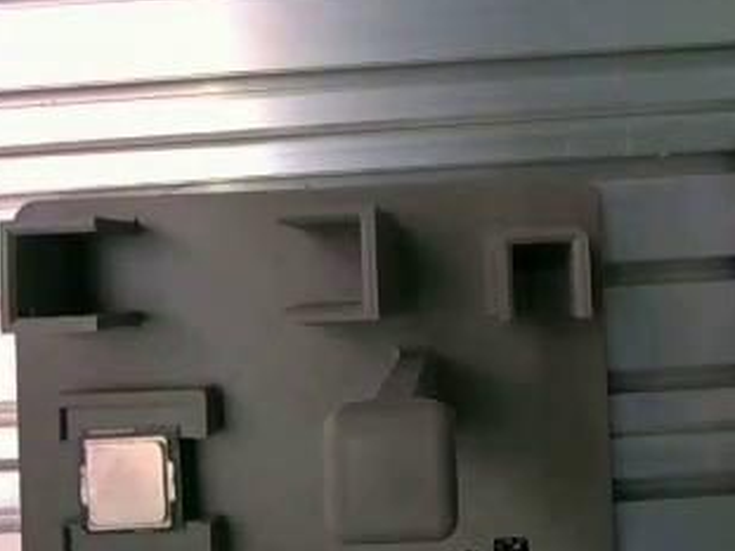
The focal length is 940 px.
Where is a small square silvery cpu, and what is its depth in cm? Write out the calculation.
Position in the image: (124, 467)
Edges: (128, 436), (128, 530)
Apparent size = 530 - 436 = 94 px
True size ≈ 3.4 cm
Depth = focal length · true size / apparent size = 940 · 3.4 / 94 = 34.0 cm
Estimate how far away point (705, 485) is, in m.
0.348
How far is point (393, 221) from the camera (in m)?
0.346
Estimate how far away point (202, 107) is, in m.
0.357
